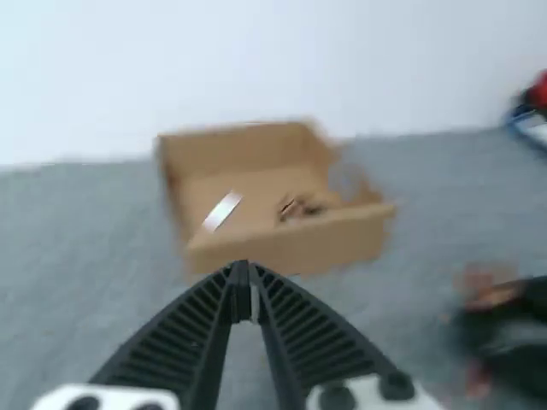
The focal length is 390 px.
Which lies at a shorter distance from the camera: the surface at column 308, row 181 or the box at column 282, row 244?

The box at column 282, row 244

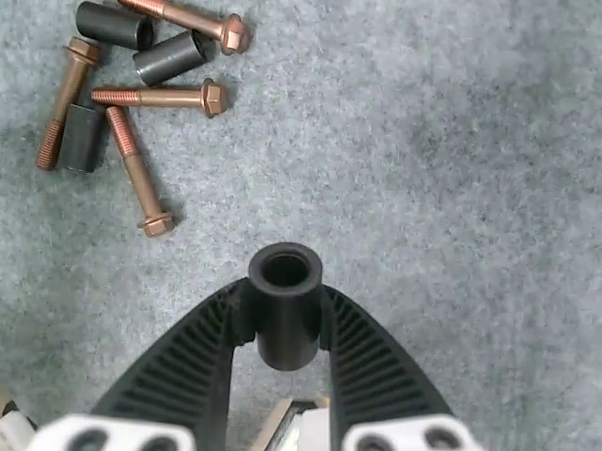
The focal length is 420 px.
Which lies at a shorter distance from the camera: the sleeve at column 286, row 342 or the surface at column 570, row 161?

The sleeve at column 286, row 342

